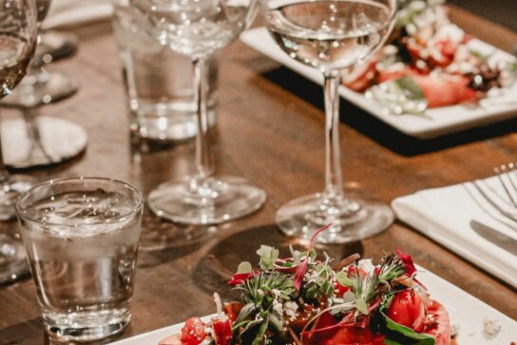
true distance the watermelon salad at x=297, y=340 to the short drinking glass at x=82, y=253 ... 15.8 cm
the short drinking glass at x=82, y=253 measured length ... 9.5 cm
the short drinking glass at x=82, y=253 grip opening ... 6.3 cm
